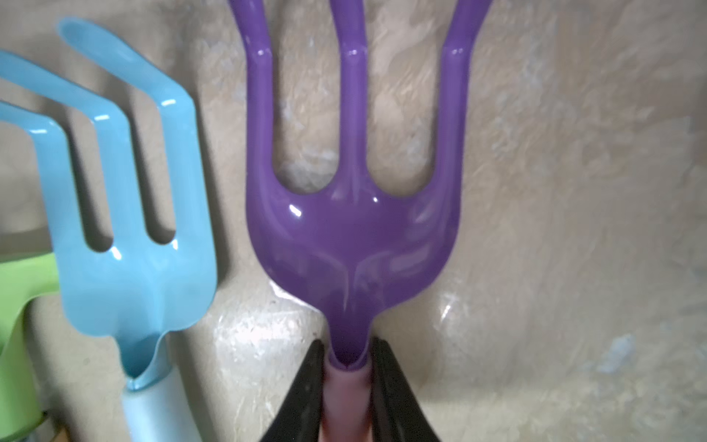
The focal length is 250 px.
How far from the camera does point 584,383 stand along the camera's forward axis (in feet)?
0.310

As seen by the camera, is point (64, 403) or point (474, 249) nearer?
point (474, 249)

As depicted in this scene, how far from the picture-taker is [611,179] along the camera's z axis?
0.271 feet

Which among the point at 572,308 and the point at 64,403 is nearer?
the point at 572,308

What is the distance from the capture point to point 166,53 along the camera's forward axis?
8.7cm

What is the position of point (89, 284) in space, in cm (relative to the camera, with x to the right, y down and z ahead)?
(-10.1, 2.4, 9.6)

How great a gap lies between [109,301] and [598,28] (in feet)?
0.627

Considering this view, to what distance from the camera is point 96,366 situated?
112 millimetres

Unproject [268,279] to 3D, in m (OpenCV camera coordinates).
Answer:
(-0.032, 0.022, 0.098)

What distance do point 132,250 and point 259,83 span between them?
0.252ft

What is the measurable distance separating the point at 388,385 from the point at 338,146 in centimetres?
7.2

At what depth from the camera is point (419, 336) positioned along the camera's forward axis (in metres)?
0.097

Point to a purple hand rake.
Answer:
(352,237)

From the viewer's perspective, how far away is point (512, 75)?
80 mm

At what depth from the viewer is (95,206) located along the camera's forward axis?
9.8 centimetres

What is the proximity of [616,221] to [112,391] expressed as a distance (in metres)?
0.214

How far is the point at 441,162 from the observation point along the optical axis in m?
0.082

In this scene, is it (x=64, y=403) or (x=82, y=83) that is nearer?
(x=82, y=83)
